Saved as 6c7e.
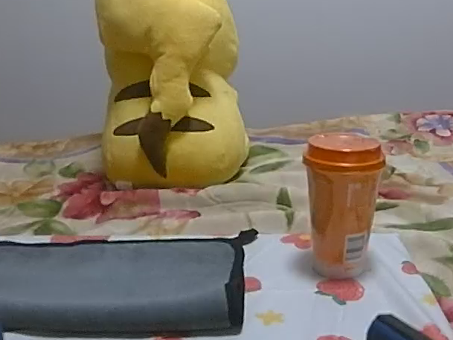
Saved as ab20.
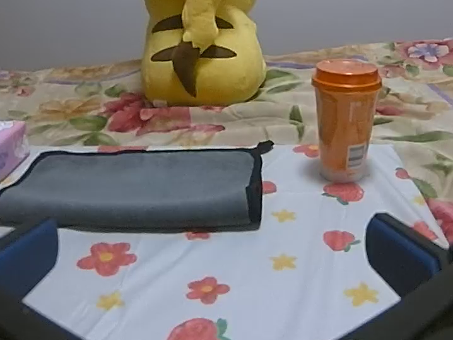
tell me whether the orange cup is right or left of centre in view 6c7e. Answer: right
